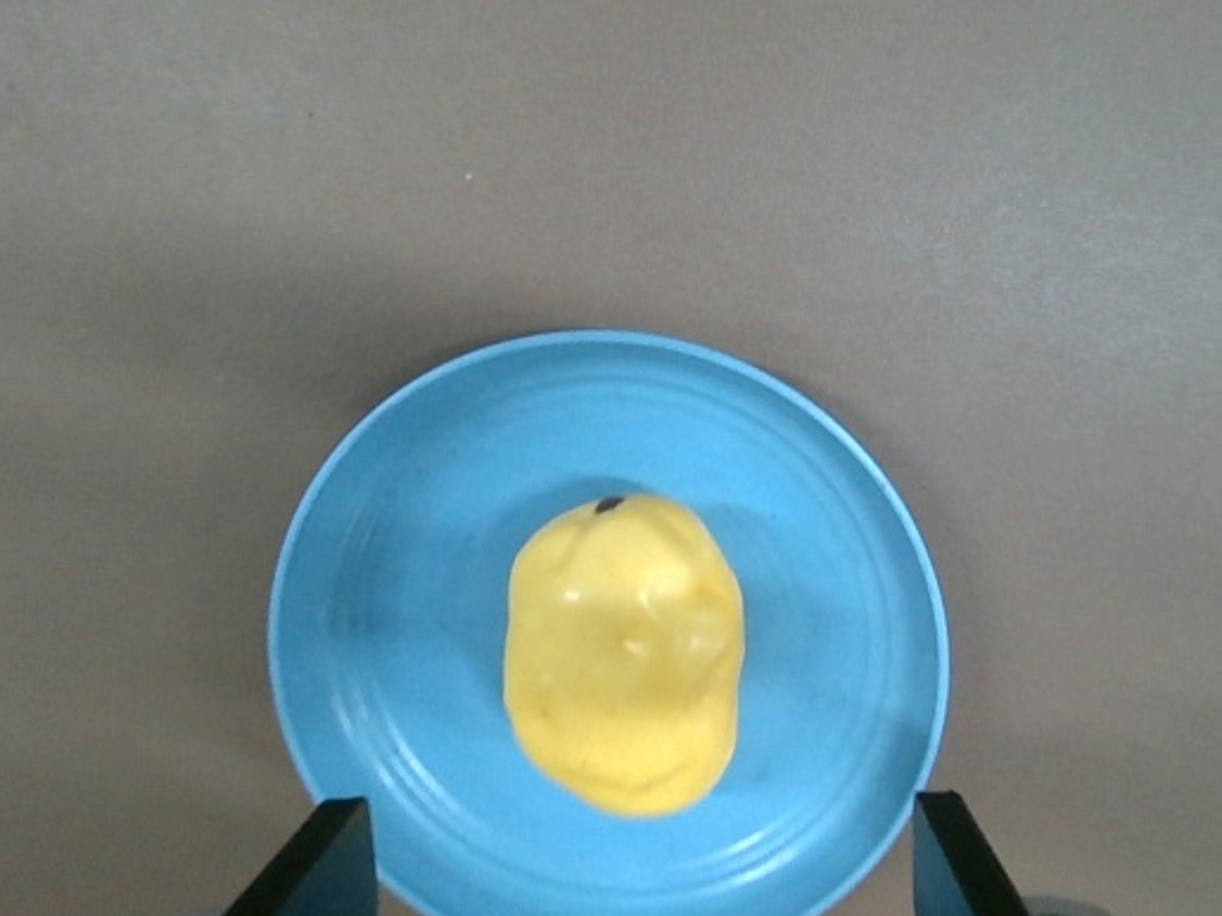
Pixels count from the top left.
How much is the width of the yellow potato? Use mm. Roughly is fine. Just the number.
61
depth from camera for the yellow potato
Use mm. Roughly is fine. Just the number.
230
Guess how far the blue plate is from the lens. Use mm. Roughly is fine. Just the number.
278
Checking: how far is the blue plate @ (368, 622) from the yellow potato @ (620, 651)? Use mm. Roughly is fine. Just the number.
95
